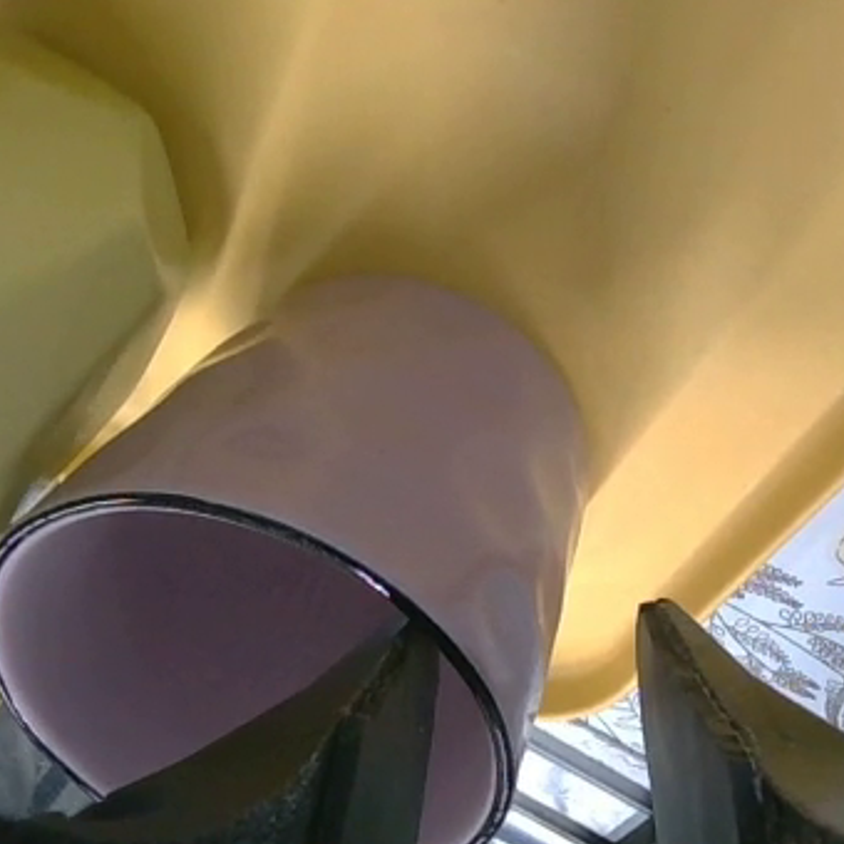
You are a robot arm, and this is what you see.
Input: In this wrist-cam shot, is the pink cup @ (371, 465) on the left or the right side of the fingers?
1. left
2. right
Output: 1.
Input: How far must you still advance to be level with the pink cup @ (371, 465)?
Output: 0.5in
